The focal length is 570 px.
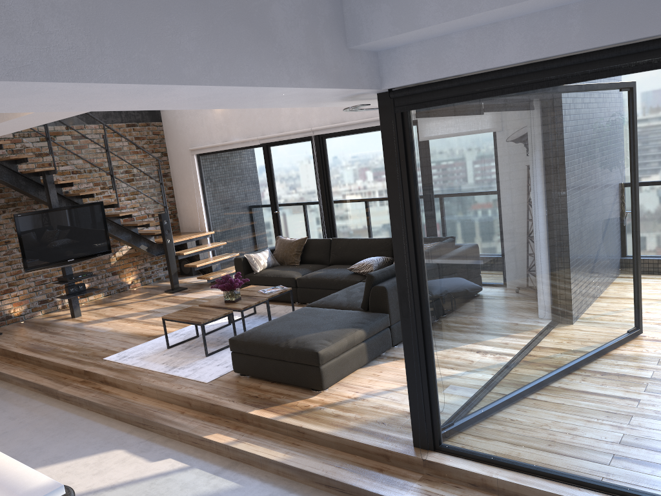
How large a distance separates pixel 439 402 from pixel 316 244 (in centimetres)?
455

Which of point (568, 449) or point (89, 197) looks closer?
point (568, 449)

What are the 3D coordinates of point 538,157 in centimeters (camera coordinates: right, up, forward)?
(96, 46, 265)

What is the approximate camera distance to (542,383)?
9.43 feet

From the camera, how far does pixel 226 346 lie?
5.69 m

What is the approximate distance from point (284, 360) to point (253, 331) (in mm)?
499

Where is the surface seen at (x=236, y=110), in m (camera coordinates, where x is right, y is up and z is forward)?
(-1.43, 2.22, 8.69)

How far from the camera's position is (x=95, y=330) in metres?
7.01

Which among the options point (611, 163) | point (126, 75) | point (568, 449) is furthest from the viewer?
point (568, 449)

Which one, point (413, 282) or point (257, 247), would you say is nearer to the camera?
point (413, 282)

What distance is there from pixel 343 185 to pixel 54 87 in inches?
247

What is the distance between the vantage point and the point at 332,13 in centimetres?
257

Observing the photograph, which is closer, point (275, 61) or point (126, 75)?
point (126, 75)

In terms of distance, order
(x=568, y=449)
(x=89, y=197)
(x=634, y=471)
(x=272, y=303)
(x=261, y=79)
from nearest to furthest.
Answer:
1. (x=261, y=79)
2. (x=634, y=471)
3. (x=568, y=449)
4. (x=272, y=303)
5. (x=89, y=197)

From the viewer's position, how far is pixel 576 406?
279cm

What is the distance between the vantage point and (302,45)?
2410 mm

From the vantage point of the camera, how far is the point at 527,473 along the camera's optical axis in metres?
3.00

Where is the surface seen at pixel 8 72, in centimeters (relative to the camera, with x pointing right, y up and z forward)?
(-84, 48, 150)

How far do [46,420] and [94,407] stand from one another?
0.42 metres

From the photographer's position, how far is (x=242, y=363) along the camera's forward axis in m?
4.81

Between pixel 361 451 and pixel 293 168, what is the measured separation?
5462mm

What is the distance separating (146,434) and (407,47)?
3.46 metres

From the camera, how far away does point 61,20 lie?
5.28 feet
